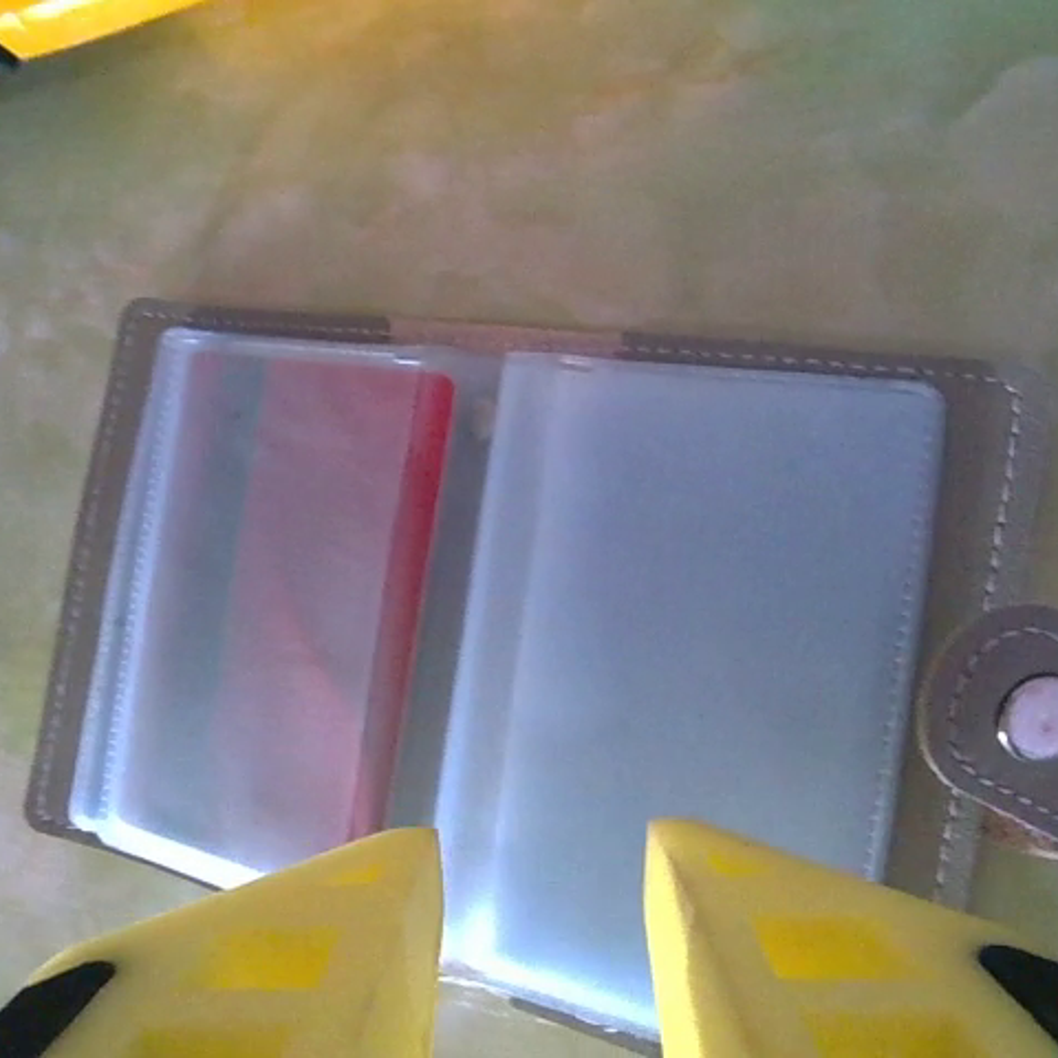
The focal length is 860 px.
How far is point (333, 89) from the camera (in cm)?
16.1
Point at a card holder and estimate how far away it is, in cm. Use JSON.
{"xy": [530, 594], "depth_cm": 12.9}
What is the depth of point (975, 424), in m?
0.114
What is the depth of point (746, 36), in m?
0.133
